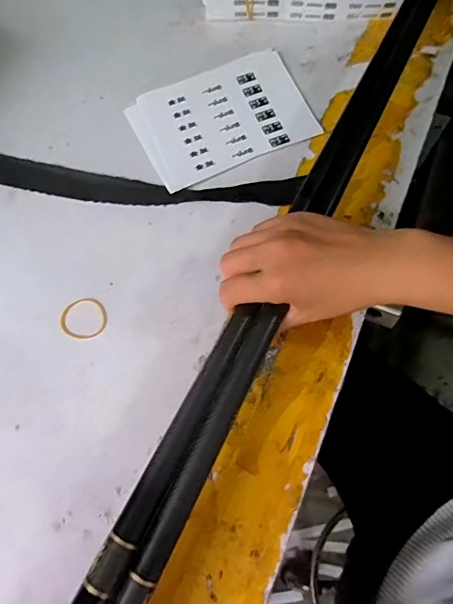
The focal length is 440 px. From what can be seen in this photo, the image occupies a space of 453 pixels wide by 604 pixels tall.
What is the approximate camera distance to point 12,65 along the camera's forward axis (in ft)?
1.65

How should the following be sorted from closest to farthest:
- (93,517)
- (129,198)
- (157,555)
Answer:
(157,555) → (93,517) → (129,198)

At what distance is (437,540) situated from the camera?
39.6 cm

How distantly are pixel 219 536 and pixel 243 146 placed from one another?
35.5 centimetres

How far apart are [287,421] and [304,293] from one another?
11.4 cm

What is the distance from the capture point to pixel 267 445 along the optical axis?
0.34 meters

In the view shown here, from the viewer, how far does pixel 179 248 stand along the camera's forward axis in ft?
1.35

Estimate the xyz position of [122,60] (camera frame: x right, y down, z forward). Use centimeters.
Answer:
(-11.9, -27.7, 50.0)

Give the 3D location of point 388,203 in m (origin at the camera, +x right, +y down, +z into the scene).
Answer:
(0.155, -0.094, 0.416)

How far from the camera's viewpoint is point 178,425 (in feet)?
1.00

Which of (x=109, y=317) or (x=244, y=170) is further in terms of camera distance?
(x=244, y=170)

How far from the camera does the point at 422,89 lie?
45.9 cm

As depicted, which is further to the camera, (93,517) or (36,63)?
(36,63)

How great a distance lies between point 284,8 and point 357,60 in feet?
0.34

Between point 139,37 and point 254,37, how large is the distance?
5.35 inches

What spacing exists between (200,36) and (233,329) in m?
0.38

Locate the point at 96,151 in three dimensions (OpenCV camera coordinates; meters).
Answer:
(-0.137, -0.159, 0.459)

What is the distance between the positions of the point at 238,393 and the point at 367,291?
4.60 inches

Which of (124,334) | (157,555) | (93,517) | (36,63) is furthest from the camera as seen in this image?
(36,63)

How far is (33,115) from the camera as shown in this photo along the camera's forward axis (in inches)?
18.75

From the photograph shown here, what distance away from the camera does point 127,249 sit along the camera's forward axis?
0.41m

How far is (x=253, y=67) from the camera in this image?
1.594 feet
